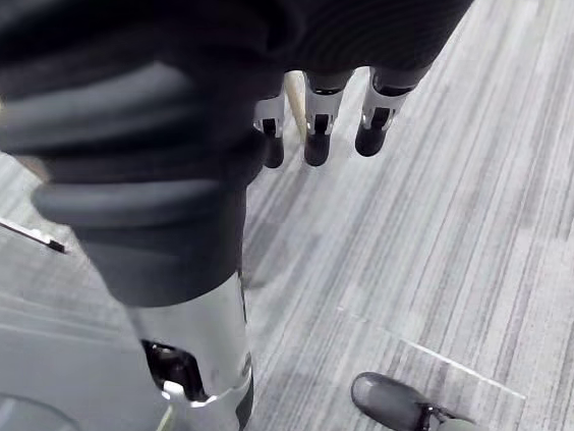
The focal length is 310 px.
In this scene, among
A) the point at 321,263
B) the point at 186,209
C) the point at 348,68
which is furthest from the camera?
the point at 321,263

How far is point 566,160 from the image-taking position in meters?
0.637

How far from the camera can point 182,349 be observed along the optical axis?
0.183ft

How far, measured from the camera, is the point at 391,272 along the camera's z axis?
1.989 feet

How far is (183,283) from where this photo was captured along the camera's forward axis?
0.164 feet

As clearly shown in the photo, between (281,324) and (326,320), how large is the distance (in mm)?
88

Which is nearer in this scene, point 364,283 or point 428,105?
point 364,283

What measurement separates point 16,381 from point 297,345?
0.439 m

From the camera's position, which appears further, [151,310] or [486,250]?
[486,250]

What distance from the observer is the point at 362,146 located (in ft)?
0.603

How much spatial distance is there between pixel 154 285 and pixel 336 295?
589 millimetres

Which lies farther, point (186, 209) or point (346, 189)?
point (346, 189)

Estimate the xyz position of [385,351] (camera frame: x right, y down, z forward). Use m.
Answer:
(0.173, 0.239, 0.549)

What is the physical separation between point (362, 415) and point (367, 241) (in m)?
0.309

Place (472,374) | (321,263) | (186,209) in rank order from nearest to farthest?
(186,209) < (472,374) < (321,263)

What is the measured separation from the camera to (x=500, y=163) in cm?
66.4

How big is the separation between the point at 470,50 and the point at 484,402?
806mm

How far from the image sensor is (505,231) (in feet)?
1.969

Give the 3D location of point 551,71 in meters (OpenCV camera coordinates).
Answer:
(0.617, -0.336, 0.736)

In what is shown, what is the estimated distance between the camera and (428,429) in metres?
0.463

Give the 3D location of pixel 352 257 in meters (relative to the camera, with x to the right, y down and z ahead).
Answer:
(0.134, 0.085, 0.635)

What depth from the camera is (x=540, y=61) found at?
753 millimetres

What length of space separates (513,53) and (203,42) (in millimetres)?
1011
